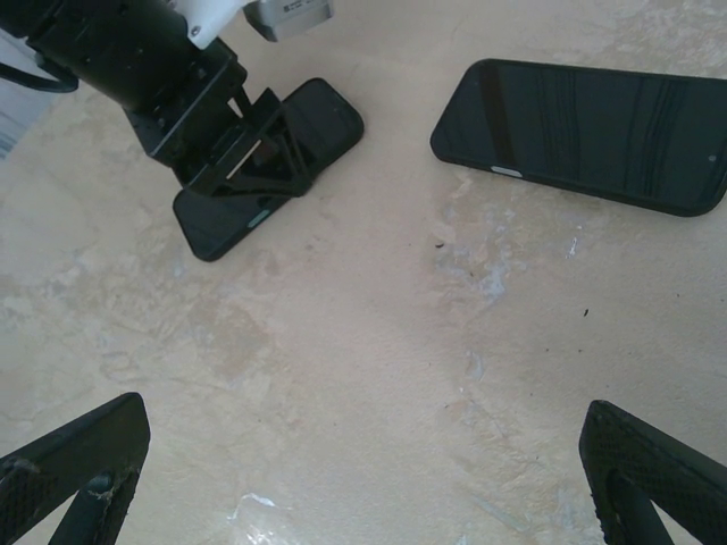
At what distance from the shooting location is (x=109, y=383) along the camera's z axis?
308 mm

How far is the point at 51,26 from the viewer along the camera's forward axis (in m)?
0.18

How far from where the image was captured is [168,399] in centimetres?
28.4

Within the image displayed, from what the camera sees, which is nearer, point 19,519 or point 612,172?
point 19,519

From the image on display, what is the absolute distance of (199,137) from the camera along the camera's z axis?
8.90 inches

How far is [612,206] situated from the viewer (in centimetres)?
22.6

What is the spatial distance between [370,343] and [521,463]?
94 mm

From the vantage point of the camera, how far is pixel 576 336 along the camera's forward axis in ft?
0.69

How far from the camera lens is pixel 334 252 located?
0.914 feet

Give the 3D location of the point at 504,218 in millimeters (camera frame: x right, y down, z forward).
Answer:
(79, -28, 245)

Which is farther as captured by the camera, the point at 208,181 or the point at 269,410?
the point at 269,410

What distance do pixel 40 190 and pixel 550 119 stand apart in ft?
1.52

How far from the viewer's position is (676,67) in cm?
24.1

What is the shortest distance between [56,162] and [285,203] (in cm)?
29.7

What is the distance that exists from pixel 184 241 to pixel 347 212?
5.20 inches

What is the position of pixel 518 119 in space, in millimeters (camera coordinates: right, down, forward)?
(91, -86, 257)

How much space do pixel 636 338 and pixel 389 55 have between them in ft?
0.82

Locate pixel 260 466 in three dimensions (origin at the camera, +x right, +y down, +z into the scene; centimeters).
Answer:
(-5.5, 10.7, 24.4)

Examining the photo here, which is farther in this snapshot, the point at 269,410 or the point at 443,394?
the point at 269,410

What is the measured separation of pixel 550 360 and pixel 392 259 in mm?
100

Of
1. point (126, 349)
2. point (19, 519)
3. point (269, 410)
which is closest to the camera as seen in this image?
point (19, 519)

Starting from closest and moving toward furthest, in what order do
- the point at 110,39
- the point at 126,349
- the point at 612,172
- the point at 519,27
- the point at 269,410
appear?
the point at 110,39 → the point at 612,172 → the point at 269,410 → the point at 519,27 → the point at 126,349

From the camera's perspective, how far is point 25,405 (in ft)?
1.08
